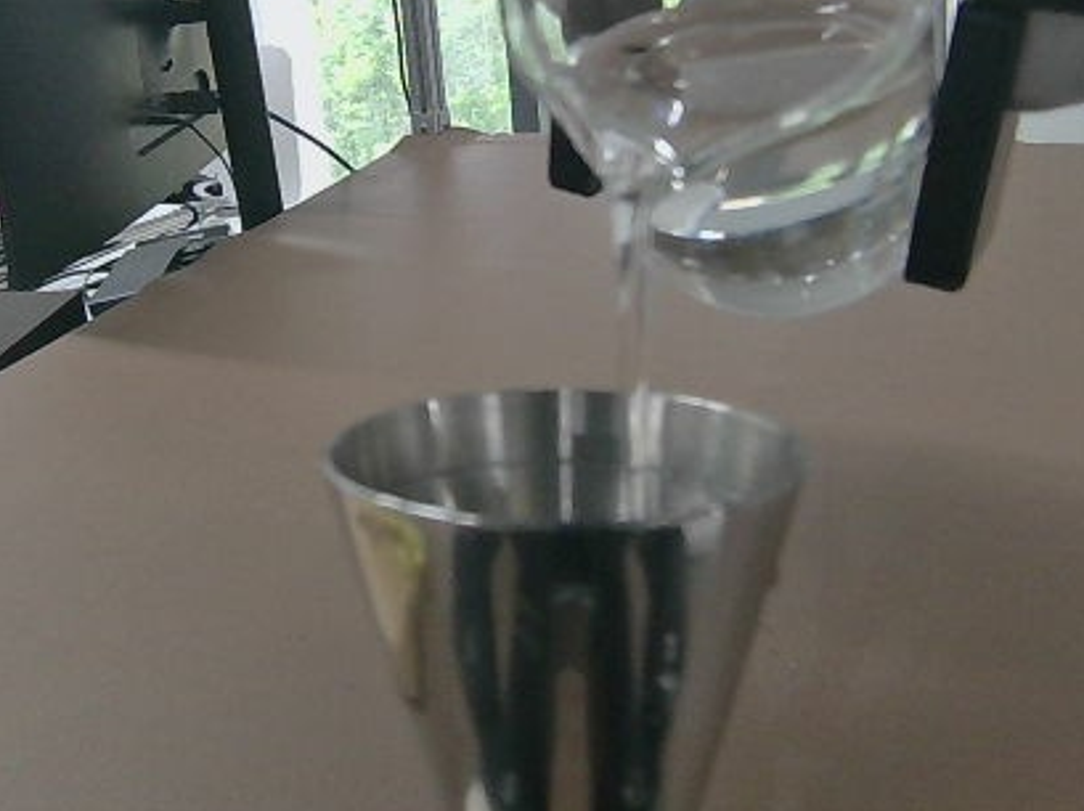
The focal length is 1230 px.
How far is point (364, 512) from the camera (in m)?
0.11
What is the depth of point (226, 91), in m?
1.10
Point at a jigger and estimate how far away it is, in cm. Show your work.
Location: (571, 547)
Endpoints: (377, 626), (754, 626)
Span in the image = 754 − 377 = 377 px
Physical span ≈ 3.6 cm
Distance from the camera = focal length × physical span ÷ span in the image = 1230 × 3.6 ÷ 377 = 11.7 cm
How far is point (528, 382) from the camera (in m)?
0.73
